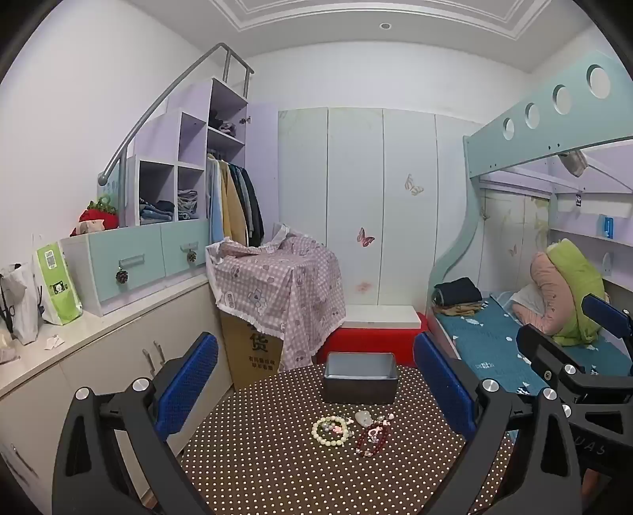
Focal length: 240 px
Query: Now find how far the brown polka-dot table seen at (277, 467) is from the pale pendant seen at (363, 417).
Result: 0.181 metres
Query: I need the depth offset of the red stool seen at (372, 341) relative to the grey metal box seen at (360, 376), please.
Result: 1.062 metres
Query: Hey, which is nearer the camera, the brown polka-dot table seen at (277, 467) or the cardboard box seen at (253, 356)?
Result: the brown polka-dot table
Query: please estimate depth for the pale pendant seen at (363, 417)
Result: 0.380 metres
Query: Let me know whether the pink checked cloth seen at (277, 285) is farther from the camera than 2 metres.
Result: no
